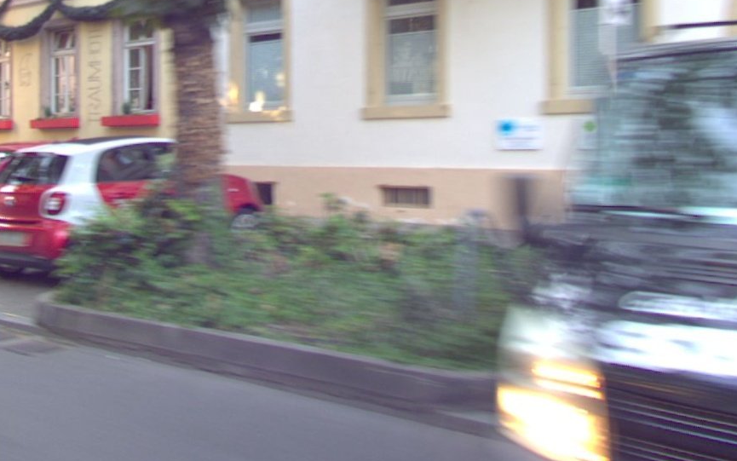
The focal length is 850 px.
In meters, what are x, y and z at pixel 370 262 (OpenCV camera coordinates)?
(0.00, 0.28, 8.13)

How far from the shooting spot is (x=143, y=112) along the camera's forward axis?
52.4ft

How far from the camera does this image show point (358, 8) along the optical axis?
12915 mm

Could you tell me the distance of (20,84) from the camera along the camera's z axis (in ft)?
58.6

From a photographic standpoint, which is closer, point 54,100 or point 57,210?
point 57,210

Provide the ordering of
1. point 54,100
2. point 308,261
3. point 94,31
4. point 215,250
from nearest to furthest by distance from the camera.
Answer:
1. point 215,250
2. point 308,261
3. point 94,31
4. point 54,100

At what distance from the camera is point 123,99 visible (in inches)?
638

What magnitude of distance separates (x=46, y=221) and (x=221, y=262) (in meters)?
2.42

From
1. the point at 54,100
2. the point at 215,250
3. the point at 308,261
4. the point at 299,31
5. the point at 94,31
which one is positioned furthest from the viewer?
the point at 54,100

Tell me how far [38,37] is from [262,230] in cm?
1091

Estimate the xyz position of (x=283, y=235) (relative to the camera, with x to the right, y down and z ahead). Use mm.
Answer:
(-928, 61, 9152)

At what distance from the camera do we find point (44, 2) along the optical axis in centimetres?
1712

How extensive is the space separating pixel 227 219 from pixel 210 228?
0.17m

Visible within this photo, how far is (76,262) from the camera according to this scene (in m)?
6.97

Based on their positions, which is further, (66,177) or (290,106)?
(290,106)

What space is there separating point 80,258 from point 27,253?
585 millimetres

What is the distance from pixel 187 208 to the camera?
23.3 feet

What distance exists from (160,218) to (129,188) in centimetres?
174

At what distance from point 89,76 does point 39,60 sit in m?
1.74

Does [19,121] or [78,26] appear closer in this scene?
[78,26]

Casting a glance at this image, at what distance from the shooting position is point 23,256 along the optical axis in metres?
8.54

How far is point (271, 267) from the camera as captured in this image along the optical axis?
7.90 metres

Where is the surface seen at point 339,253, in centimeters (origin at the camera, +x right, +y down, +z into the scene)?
(-31, 23, 888)
